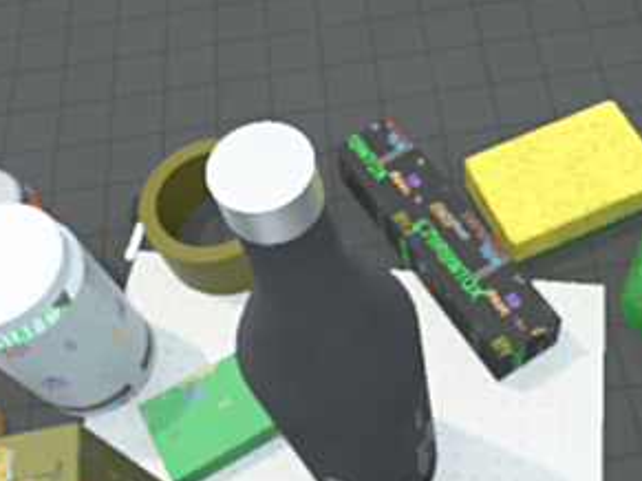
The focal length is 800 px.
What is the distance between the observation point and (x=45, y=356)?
441 mm

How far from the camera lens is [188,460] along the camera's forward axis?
47.5 cm

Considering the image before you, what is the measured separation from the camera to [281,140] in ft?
0.750

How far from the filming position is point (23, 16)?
28.80 inches

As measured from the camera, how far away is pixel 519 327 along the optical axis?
46.5 cm

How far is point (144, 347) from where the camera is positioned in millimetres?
514

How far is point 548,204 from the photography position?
51.0 centimetres

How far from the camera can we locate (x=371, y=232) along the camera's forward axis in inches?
22.12

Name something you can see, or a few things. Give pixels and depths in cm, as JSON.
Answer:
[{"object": "sponge", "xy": [563, 182], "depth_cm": 51.6}]
